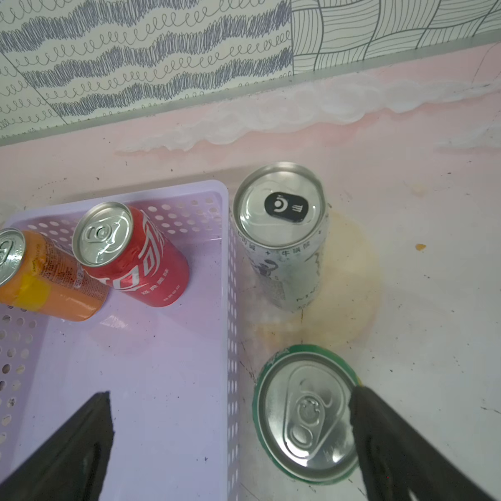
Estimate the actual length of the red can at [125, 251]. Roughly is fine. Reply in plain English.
12 cm, roughly.
